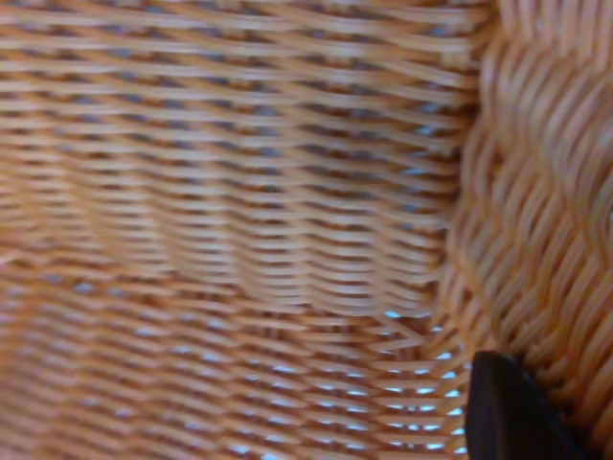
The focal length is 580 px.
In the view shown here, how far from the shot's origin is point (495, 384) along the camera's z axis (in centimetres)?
10.7

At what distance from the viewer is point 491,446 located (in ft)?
0.296

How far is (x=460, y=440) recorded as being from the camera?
0.186 metres

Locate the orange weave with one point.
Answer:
(238,191)
